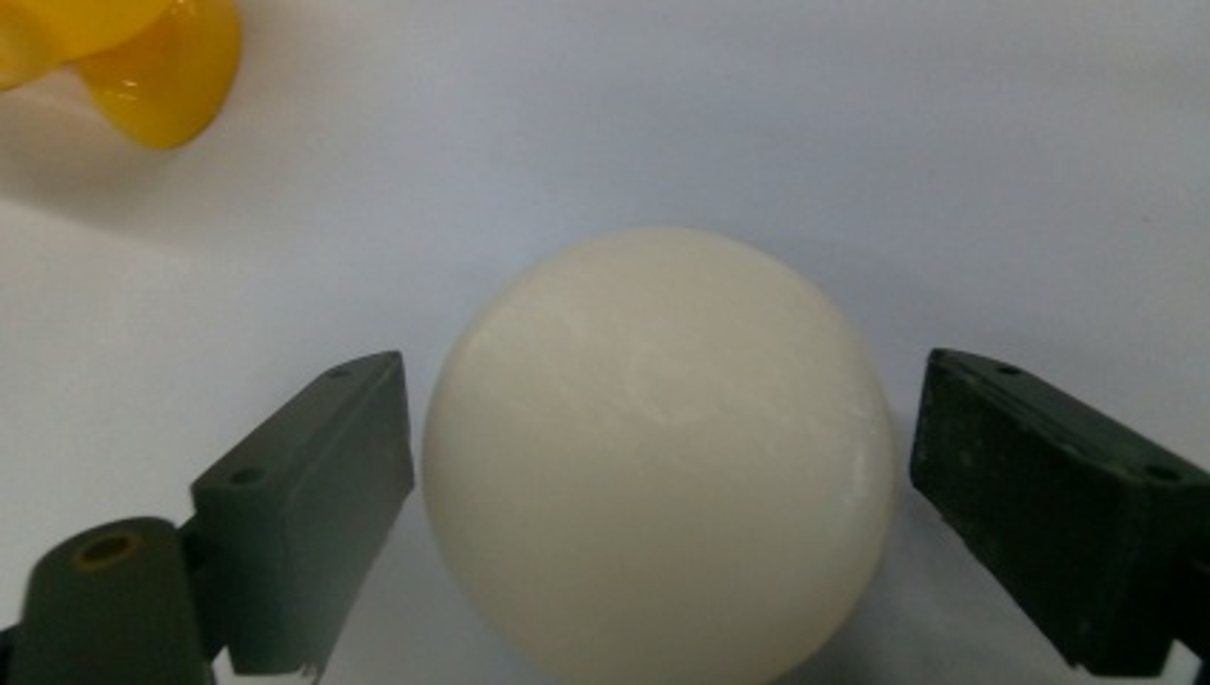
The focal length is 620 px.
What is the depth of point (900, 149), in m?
0.13
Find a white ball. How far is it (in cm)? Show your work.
Pixel: (660, 463)
Endpoints: (426, 456), (891, 456)
Apparent span = 891 − 426 = 465 px
Physical span ≈ 6.4 cm
Distance from the camera = focal length × physical span / apparent span = 620 × 6.4 / 465 = 8.5 cm
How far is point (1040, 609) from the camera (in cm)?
6.9
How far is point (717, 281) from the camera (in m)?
0.09
